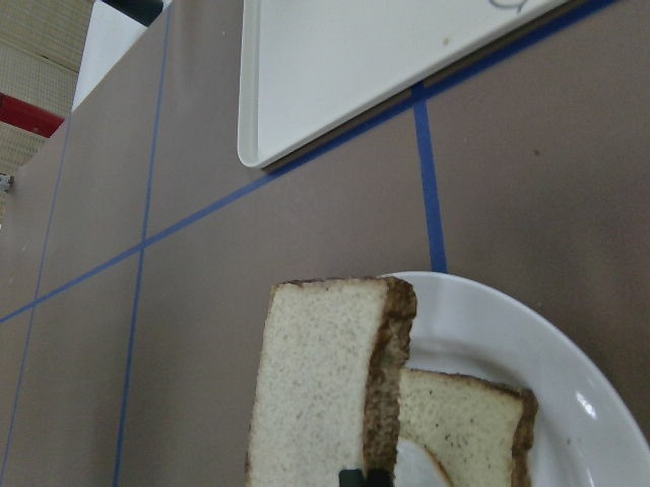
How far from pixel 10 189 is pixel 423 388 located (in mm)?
1357

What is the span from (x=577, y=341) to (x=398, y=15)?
0.266m

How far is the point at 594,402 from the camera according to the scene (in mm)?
183

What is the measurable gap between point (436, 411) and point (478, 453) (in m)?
0.025

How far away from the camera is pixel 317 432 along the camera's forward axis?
14.7 cm

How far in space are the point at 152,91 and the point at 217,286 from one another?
0.380 m

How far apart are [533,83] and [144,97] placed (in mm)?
591

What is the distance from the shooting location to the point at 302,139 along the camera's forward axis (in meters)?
0.386

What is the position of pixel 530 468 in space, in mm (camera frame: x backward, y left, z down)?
(-207, -90, 100)

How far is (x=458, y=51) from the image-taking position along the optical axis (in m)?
0.299

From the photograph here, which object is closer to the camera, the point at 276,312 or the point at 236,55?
the point at 276,312

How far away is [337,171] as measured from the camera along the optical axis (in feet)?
1.206

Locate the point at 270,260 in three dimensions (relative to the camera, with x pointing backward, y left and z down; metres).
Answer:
(-0.400, 0.047, 0.016)

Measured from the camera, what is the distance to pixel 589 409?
0.185m

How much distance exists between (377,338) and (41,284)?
878 millimetres

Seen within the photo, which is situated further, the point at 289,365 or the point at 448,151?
the point at 448,151

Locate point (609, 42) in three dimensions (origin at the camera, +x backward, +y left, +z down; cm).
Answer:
(-24.5, -14.9, -10.5)

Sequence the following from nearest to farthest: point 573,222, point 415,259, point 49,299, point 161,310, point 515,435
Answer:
point 515,435 < point 573,222 < point 415,259 < point 161,310 < point 49,299

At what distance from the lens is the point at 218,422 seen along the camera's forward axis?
15.66 inches

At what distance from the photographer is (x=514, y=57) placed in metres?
0.283

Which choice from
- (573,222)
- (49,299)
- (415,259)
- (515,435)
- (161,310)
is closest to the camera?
(515,435)

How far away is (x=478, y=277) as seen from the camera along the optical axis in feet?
0.871

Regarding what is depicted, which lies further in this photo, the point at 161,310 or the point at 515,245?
the point at 161,310
